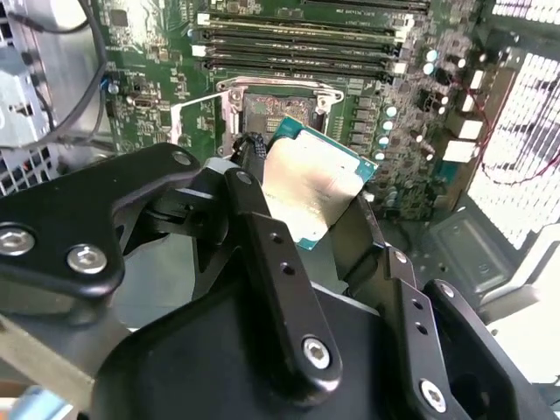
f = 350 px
[request] Let me know whether point (498,338) is farther from the camera than 500 mm. Write 1 for yes and 0 for no.
[reply] 0
[request] Can you tell how far the cpu at (308,185) is from the camera (mm)?
[reply] 151 mm
[request] the depth at point (103,234) (mm)?
[reply] 70 mm
